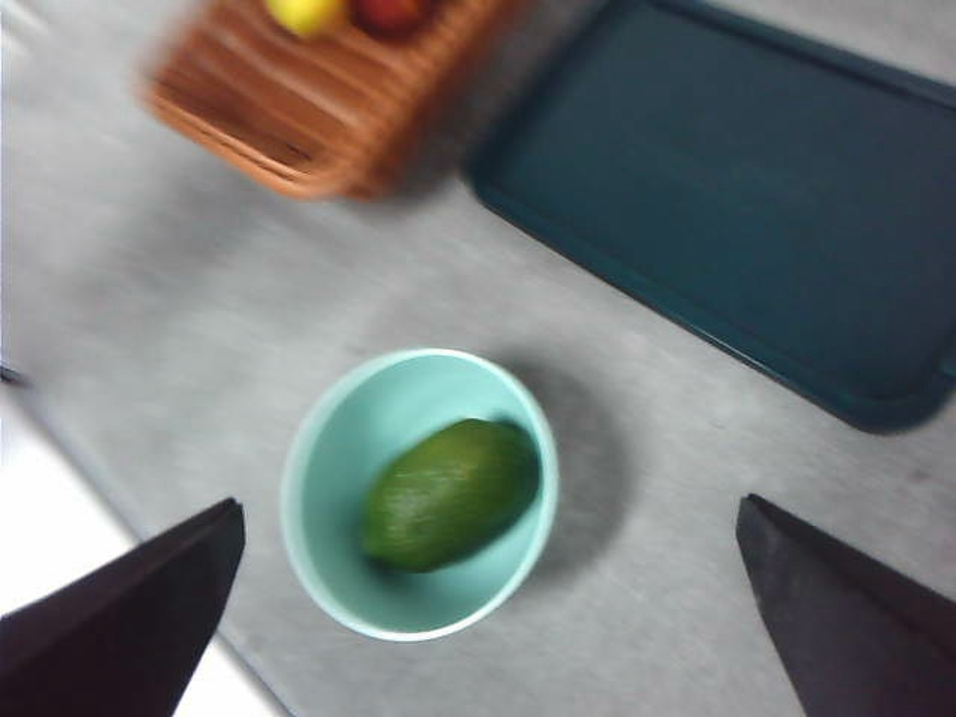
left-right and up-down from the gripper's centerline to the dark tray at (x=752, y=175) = Right 13.0 cm, up 3.4 cm
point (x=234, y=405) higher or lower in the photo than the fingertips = Higher
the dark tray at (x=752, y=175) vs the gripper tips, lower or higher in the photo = Higher
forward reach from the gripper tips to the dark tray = 24.1 cm
